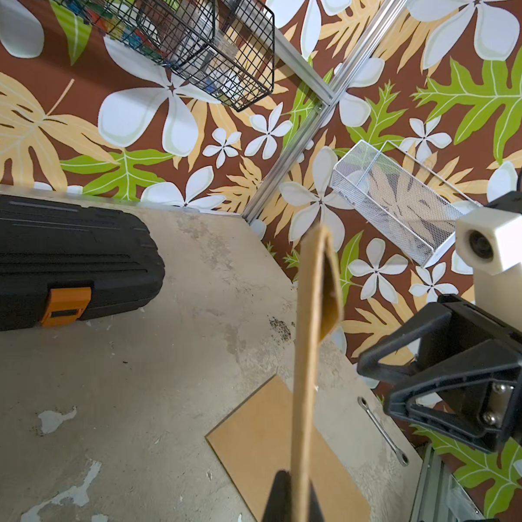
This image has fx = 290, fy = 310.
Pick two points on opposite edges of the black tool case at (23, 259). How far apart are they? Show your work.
Real size ≈ 13.9 cm
Edge pixels: (23, 197), (23, 327)
Size in pixels = 327 - 197 = 130 px
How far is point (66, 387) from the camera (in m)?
0.30
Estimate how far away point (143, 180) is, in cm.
58.2
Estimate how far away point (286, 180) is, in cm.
84.2
